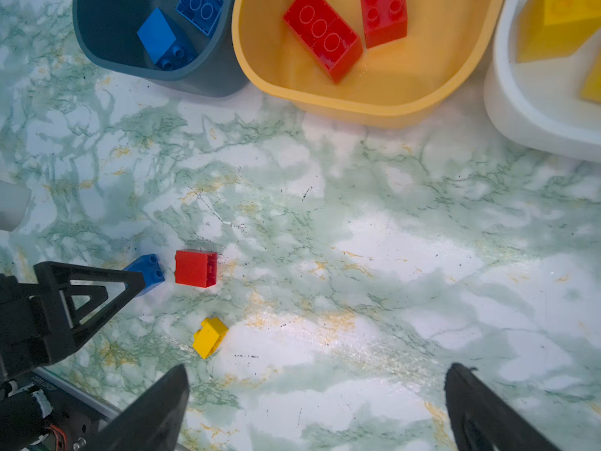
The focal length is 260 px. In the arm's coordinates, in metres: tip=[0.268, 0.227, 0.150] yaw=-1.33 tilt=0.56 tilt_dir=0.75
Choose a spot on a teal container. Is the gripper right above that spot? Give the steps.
Teal container: at (107, 22)
Spot straight below the gripper: (359, 294)
Error right in the image: about -0.230 m
Error up in the image: about 0.238 m
Image right, in the arm's axes = (cos(yaw), sin(yaw)) = (cos(-1.33), sin(-1.33)) = (0.238, -0.971)
Image up, in the arm's axes = (-sin(yaw), cos(yaw)) = (0.971, 0.238)
Move = error right * image right + error up * image up = -0.230 * (0.238, -0.971) + 0.238 * (0.971, 0.238) = (0.176, 0.280) m
Goal = tip + move = (0.268, 0.227) + (0.176, 0.280) = (0.444, 0.507) m
Length of the move = sqrt(0.176^2 + 0.280^2) = 0.331 m
Lined up (within 0.02 m)? 0.331 >= 0.02, so no
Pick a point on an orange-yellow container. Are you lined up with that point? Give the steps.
Orange-yellow container: at (408, 72)
Spot straight below the gripper: (359, 294)
Error right in the image: about 0.040 m
Error up in the image: about 0.168 m
Image right, in the arm's axes = (cos(yaw), sin(yaw)) = (cos(-1.33), sin(-1.33)) = (0.238, -0.971)
Image up, in the arm's axes = (-sin(yaw), cos(yaw)) = (0.971, 0.238)
Move = error right * image right + error up * image up = 0.040 * (0.238, -0.971) + 0.168 * (0.971, 0.238) = (0.173, 0.001) m
Goal = tip + move = (0.268, 0.227) + (0.173, 0.001) = (0.441, 0.228) m
Length of the move = sqrt(0.173^2 + 0.001^2) = 0.173 m
Lined up (within 0.02 m)? 0.173 >= 0.02, so no
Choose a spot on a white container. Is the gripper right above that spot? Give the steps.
White container: at (538, 113)
Spot straight below the gripper: (359, 294)
Error right in the image: about 0.099 m
Error up in the image: about 0.105 m
Image right, in the arm's axes = (cos(yaw), sin(yaw)) = (cos(-1.33), sin(-1.33)) = (0.238, -0.971)
Image up, in the arm's axes = (-sin(yaw), cos(yaw)) = (0.971, 0.238)
Move = error right * image right + error up * image up = 0.099 * (0.238, -0.971) + 0.105 * (0.971, 0.238) = (0.126, -0.071) m
Goal = tip + move = (0.268, 0.227) + (0.126, -0.071) = (0.394, 0.156) m
Length of the move = sqrt(0.126^2 + (-0.071)^2) = 0.145 m
Lined up (within 0.02 m)? 0.145 >= 0.02, so no
